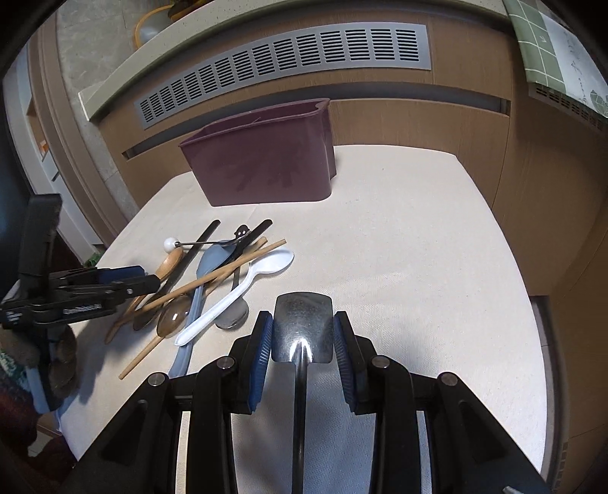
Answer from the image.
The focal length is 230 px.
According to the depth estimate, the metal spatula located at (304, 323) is 120 mm from the camera.
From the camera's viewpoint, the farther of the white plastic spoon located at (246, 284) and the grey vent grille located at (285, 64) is the grey vent grille.
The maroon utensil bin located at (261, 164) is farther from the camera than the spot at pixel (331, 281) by 57 mm.
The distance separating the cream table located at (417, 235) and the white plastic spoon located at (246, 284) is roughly 159 mm.
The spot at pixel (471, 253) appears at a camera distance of 169 mm.
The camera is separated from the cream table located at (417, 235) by 197 mm.
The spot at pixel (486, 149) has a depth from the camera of 273 mm.
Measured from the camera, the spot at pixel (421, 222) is 208 mm away.
